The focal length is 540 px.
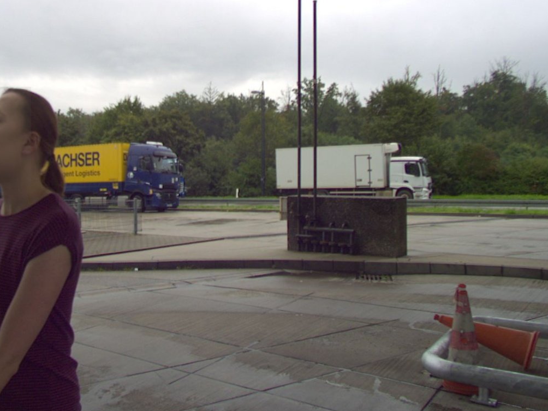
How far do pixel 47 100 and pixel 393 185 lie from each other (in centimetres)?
3664

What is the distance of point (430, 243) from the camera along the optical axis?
14.1 meters

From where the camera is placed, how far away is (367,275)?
945cm

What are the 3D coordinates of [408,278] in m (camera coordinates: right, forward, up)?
(2.08, 9.20, -1.11)

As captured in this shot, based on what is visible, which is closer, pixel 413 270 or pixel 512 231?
pixel 413 270

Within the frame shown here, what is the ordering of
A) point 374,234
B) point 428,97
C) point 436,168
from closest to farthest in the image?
point 374,234
point 436,168
point 428,97

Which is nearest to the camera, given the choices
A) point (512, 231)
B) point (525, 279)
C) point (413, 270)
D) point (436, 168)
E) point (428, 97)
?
point (525, 279)

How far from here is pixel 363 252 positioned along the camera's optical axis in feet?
33.9

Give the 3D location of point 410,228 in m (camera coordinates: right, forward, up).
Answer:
(2.42, 10.49, -0.40)

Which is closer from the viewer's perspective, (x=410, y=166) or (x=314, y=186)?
(x=410, y=166)

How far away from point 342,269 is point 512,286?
2.50 metres

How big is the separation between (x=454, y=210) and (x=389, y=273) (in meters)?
18.5

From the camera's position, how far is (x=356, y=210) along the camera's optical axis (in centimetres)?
1041

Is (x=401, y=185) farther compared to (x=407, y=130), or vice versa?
(x=407, y=130)

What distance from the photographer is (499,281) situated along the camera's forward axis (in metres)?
8.64

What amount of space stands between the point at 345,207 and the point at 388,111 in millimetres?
36500

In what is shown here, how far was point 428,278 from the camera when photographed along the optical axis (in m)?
9.16

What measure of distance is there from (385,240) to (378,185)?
2752 centimetres

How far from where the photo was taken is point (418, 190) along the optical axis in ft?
120

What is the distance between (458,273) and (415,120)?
36.8 meters

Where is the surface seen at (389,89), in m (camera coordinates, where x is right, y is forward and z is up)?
(9.26, 46.58, 9.31)

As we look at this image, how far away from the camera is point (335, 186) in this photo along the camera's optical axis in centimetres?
3816

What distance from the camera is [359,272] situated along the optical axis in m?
9.58
